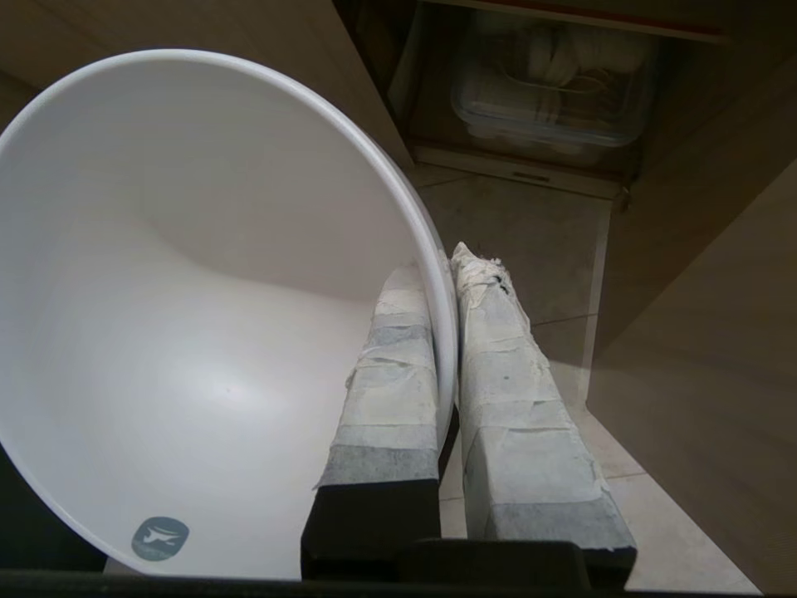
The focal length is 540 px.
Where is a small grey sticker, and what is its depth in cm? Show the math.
Position in the image: (159, 539)
Edge pixels: (139, 526), (178, 550)
Apparent span = sqrt((178 - 139)^2 + (550 - 526)^2) = 46 px
True span: about 1.2 cm
Depth = focal length * true span / apparent span = 540 * 1.2 / 46 = 14.1 cm
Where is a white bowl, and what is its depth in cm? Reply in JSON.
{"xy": [181, 332], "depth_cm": 16.8}
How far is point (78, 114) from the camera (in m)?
0.118
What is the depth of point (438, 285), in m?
0.108
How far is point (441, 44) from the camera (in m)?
1.023
